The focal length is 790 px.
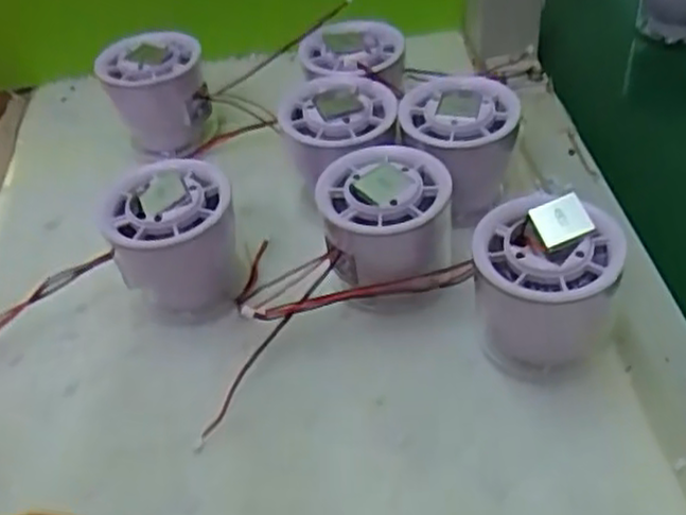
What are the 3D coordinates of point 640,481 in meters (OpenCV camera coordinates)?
(0.109, 0.082, 0.282)

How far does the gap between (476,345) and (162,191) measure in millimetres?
151

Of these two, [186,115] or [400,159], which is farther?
[186,115]

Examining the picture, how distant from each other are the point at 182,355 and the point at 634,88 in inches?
15.95

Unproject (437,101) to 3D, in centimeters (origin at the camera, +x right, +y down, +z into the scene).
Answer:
(4.6, -7.6, 38.1)

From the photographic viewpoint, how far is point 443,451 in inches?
11.71

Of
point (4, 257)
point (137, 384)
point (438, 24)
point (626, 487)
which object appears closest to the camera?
point (626, 487)

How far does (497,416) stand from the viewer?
306mm

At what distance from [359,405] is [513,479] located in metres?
0.070

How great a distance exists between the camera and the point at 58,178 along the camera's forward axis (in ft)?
1.549

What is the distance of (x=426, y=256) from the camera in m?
0.346

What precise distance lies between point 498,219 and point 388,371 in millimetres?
79

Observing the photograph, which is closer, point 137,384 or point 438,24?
point 137,384

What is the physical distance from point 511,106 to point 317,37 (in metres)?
0.127

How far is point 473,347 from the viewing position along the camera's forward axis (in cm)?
32.9

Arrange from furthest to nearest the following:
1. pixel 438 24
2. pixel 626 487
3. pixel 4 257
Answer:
pixel 438 24 → pixel 4 257 → pixel 626 487

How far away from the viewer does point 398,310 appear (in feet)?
1.151

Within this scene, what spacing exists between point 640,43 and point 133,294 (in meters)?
0.398

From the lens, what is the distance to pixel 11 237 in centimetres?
43.5

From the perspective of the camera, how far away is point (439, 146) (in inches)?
14.20

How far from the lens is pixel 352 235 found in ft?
1.076

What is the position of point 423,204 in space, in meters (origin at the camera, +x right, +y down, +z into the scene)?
(0.034, -0.022, 0.329)

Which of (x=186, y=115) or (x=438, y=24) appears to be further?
(x=438, y=24)
